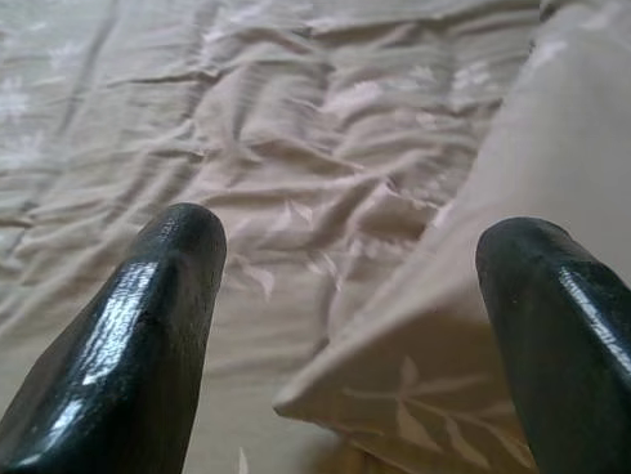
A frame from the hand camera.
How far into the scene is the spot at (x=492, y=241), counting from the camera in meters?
About 0.099 m

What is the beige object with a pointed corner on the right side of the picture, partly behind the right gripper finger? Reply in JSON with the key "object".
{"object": "pillow"}

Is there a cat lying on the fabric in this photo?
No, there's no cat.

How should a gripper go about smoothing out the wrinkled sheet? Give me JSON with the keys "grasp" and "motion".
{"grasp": "pinch a fold or edge of the fabric gently between the fingers", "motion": "pull slowly and keep it low so the creases flatten without tearing the cloth"}

